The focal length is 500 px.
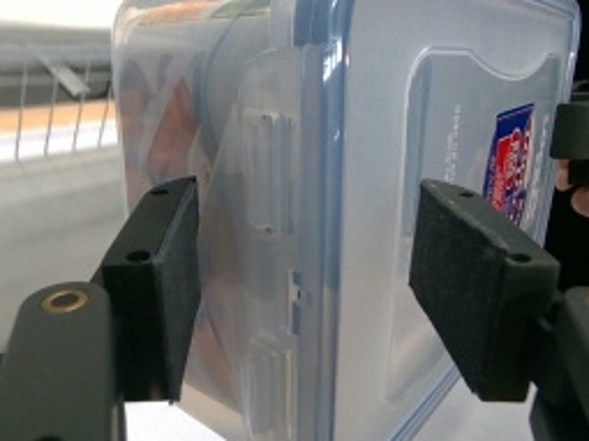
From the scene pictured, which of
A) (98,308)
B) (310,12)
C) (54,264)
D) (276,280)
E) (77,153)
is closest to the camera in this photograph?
(98,308)

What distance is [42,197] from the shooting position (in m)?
0.396

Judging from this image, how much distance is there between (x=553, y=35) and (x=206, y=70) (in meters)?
0.168

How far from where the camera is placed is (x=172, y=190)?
107 millimetres

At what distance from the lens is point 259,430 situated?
13.1cm

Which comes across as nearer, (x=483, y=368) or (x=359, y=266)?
(x=483, y=368)

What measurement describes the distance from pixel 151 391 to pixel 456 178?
4.85 inches

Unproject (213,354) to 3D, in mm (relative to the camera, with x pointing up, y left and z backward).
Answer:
(-40, 24, -147)

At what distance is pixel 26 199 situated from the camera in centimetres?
38.6

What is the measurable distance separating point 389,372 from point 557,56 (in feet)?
0.542

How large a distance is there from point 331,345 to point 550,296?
0.047 meters

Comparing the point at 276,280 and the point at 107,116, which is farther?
the point at 107,116

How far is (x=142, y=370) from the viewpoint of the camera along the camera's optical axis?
0.083 metres

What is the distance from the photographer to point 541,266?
78 mm

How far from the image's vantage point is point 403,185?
0.133 metres

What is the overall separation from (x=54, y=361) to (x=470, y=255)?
2.71 inches

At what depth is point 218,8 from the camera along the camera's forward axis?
0.117 m

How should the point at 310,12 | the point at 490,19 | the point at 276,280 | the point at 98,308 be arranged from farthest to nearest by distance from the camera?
the point at 490,19 > the point at 276,280 > the point at 310,12 > the point at 98,308

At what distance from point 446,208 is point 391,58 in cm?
3.6

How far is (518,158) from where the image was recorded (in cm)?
20.9

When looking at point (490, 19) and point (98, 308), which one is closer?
point (98, 308)

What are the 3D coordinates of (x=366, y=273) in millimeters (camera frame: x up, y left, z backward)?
(-13, -17, -123)

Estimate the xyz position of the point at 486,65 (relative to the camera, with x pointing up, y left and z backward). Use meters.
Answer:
(0.052, -0.064, -0.171)
